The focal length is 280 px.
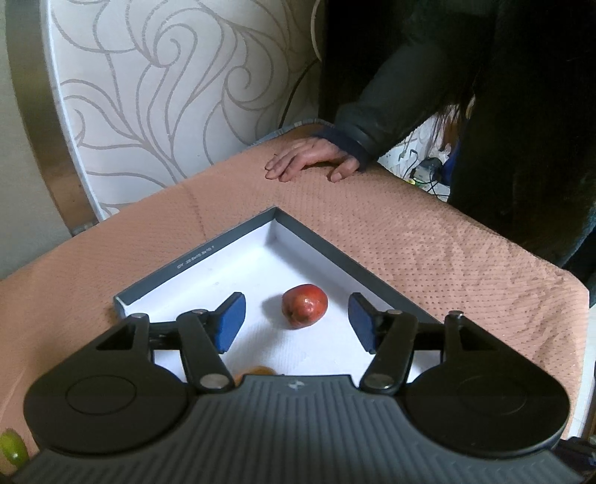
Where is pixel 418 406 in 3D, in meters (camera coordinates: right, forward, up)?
(0.026, 0.047, -0.036)

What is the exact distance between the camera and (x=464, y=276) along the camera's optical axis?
0.850 ft

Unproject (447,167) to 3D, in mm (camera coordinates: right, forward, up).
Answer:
(661, 1082, 296)

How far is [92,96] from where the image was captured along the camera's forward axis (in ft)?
0.98

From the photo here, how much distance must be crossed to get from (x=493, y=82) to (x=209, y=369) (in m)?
0.44

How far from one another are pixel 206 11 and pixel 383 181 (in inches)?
16.10

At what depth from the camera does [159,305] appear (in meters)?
0.21

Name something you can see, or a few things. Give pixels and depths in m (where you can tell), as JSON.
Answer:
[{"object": "pink dotted cloth", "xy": [428, 242], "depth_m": 0.298}, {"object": "small red fruit", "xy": [304, 305], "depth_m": 0.202}, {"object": "green fruit", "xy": [11, 449]}]

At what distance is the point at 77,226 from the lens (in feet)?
1.10

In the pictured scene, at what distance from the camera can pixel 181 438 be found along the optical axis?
0.04 m

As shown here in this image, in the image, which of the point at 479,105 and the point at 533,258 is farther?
the point at 479,105

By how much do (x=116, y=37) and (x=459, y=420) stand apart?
19.90 inches

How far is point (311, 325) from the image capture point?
0.692ft

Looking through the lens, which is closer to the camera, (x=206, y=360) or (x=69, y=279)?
(x=206, y=360)

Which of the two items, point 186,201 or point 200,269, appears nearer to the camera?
point 200,269

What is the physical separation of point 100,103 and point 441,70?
1.696ft

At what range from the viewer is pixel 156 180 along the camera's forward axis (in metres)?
0.46

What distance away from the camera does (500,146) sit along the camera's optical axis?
30.4cm
